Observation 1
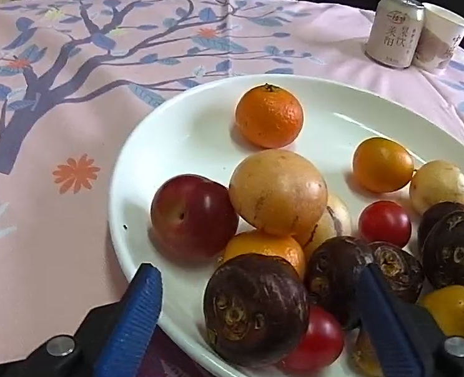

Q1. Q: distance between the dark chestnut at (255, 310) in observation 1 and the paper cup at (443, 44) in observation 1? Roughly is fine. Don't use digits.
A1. Four hundred sixty-one millimetres.

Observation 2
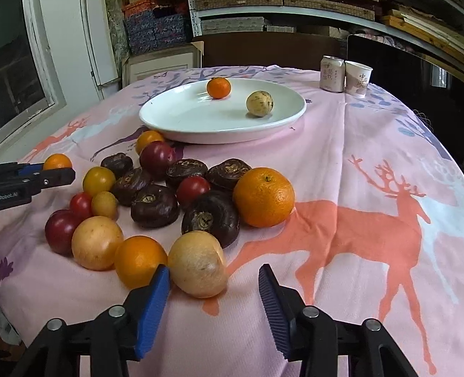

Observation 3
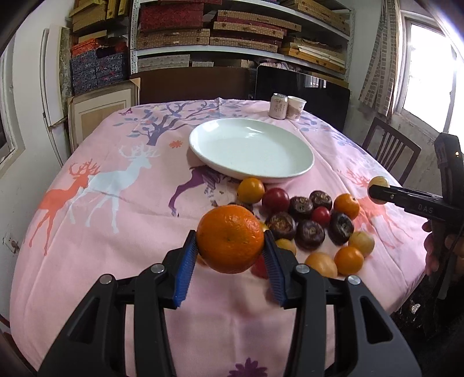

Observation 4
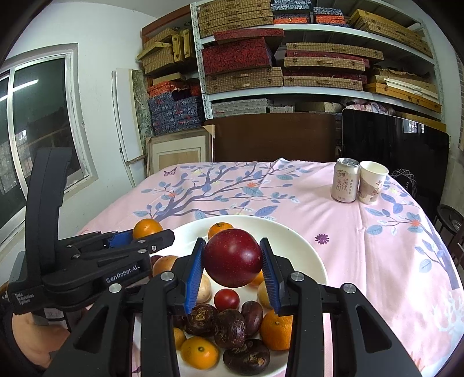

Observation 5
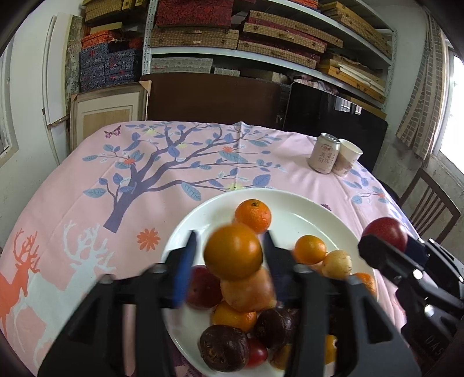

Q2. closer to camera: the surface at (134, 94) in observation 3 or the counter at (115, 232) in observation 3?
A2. The counter at (115, 232) in observation 3.

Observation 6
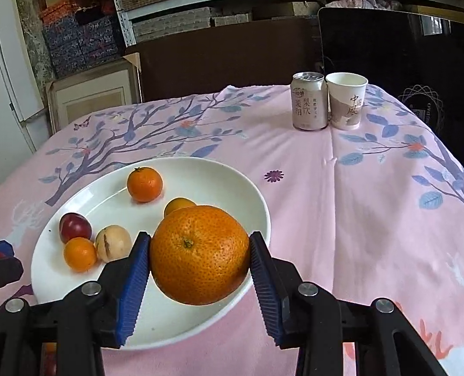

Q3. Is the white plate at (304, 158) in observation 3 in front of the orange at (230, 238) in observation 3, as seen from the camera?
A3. Nope.

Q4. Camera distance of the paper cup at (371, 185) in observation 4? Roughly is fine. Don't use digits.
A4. Two hundred ninety-nine millimetres.

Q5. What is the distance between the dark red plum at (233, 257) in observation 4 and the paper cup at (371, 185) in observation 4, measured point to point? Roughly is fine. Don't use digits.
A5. Three hundred sixty-four millimetres.

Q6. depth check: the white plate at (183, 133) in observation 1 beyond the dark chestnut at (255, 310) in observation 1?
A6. Yep.

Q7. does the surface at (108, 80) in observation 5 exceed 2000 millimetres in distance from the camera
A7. Nope.

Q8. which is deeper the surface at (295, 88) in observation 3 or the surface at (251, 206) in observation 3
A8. The surface at (295, 88) in observation 3.

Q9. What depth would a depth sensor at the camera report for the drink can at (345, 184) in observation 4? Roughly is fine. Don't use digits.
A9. Three hundred thirty-one millimetres.

